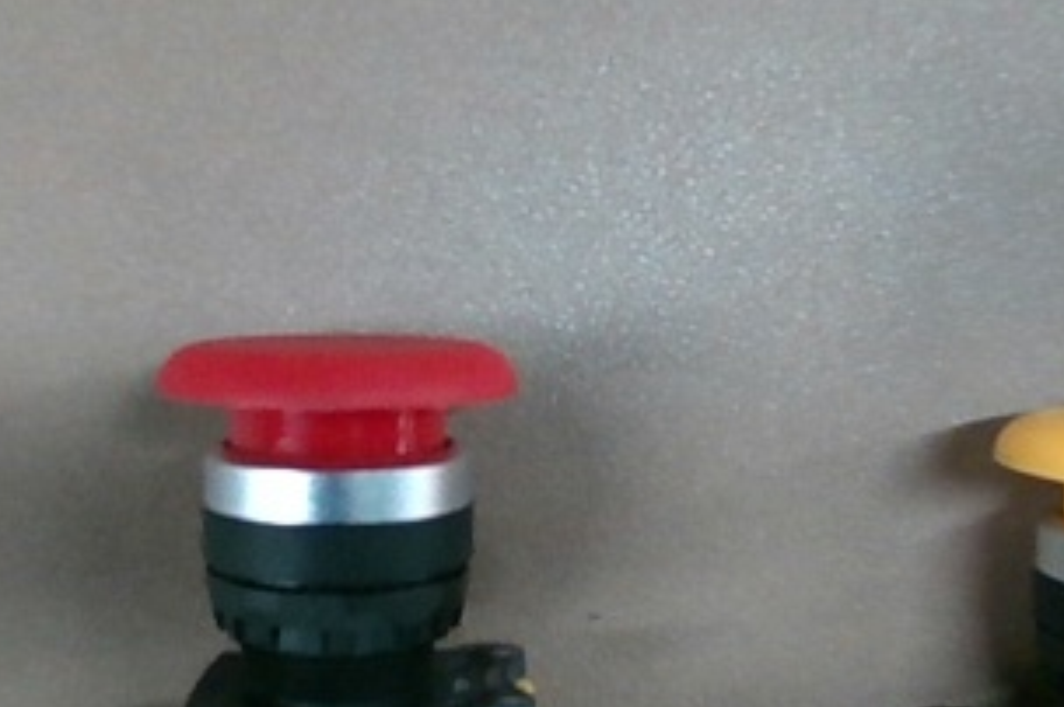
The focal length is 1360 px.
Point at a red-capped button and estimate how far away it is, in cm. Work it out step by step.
Pixel: (320, 404)
Edge pixels: (176, 400), (498, 400)
Apparent size = 498 - 176 = 322 px
Actual size ≈ 3.3 cm
Depth = focal length * actual size / apparent size = 1360 * 3.3 / 322 = 13.9 cm
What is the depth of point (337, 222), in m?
0.162
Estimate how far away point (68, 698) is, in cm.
16.0
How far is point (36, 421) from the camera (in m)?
0.161
